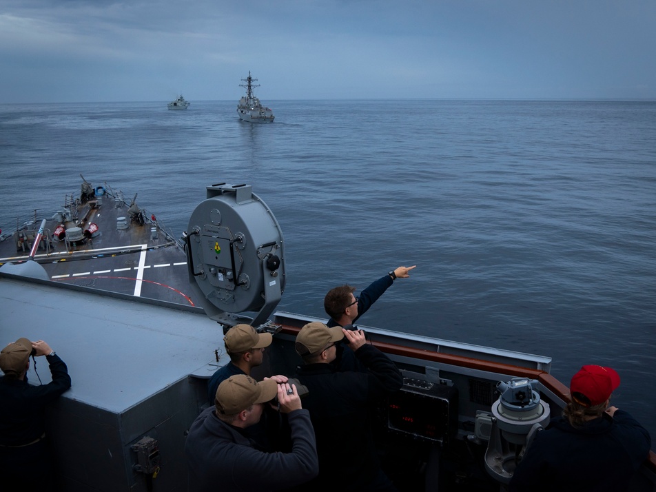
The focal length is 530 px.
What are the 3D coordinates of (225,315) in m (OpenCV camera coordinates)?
(-1.03, 0.70, 5.35)

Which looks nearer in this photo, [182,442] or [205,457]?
[205,457]

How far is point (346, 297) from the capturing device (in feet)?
13.5

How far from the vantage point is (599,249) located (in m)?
30.3

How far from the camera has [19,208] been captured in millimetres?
46848

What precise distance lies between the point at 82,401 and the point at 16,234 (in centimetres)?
2677

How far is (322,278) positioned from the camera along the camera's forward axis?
2649 cm

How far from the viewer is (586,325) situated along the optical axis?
21.2m

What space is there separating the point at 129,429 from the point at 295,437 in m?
1.77

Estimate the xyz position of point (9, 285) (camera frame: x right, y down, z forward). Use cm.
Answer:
(-408, 51, 687)

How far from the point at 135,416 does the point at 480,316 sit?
64.2ft

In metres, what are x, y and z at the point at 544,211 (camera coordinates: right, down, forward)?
(16.37, -2.58, 40.14)

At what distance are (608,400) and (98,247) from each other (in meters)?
26.3

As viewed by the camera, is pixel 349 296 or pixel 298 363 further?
pixel 298 363

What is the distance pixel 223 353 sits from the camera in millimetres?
4897

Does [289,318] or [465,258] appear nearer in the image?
[289,318]

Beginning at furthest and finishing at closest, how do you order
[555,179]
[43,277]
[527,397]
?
1. [555,179]
2. [43,277]
3. [527,397]

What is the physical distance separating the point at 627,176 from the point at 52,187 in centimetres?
6095

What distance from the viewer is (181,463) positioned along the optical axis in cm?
452

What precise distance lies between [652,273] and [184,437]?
91.6 feet

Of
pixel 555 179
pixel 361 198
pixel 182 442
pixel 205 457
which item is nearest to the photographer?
pixel 205 457

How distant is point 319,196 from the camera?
46.8 metres

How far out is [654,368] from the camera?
18.0 m
